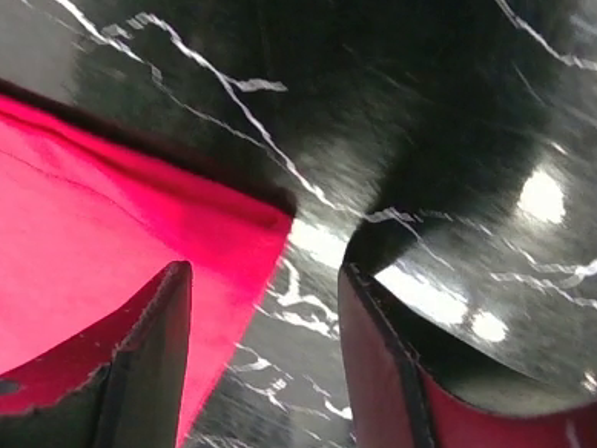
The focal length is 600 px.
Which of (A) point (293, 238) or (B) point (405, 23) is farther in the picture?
(A) point (293, 238)

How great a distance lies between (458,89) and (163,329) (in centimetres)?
7.1

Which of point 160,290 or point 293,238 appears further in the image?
point 293,238

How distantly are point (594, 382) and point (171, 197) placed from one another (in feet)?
0.373

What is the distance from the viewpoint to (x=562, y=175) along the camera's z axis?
0.390 ft

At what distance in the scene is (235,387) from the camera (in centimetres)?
19.5

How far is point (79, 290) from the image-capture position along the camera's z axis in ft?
0.606

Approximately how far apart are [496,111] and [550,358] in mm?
69

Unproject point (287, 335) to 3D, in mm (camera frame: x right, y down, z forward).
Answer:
(-3, 31, 172)

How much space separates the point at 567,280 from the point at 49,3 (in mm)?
127

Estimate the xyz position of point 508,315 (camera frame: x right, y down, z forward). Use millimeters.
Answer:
(50, 21, 145)

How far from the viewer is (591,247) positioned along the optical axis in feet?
0.418

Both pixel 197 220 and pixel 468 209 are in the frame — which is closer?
pixel 468 209

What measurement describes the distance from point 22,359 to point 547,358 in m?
0.180

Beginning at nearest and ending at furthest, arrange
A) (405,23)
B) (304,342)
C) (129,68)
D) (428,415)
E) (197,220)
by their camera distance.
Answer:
(428,415) < (405,23) < (129,68) < (197,220) < (304,342)

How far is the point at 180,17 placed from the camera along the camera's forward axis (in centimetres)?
11.8

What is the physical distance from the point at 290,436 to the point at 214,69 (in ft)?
0.433

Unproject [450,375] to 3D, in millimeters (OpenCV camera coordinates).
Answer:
(21, 21, 84)

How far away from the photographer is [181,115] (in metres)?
0.134

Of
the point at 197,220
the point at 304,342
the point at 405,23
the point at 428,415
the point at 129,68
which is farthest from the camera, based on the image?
the point at 304,342

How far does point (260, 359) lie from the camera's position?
0.599 ft

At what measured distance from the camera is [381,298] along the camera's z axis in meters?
0.121

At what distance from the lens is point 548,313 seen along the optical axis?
0.465 ft
